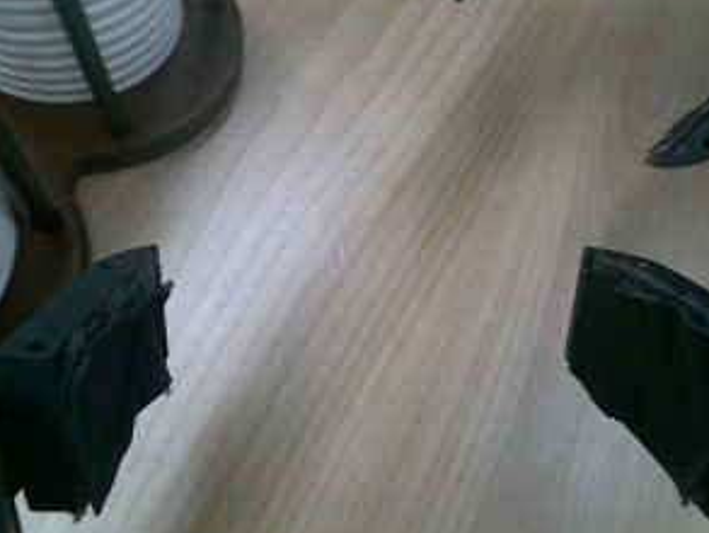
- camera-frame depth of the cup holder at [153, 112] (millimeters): 168
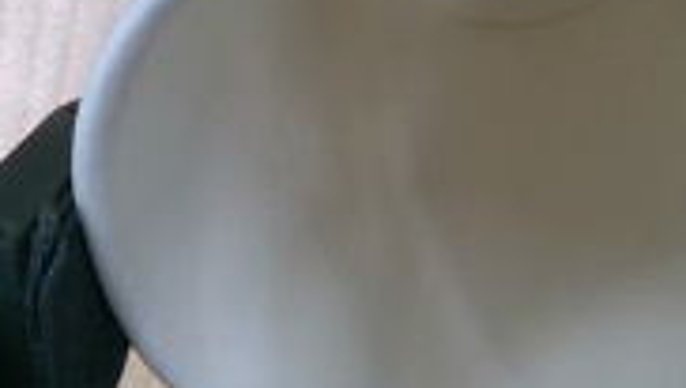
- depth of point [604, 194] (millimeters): 103
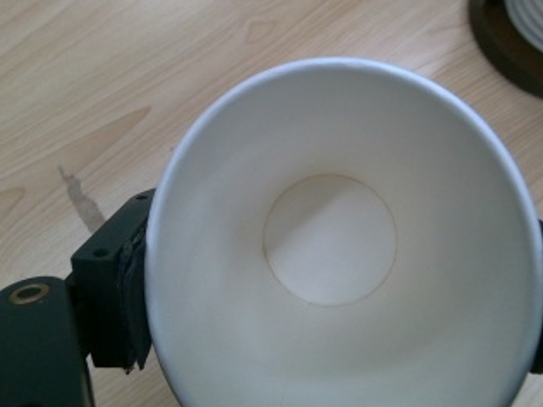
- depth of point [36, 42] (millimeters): 197
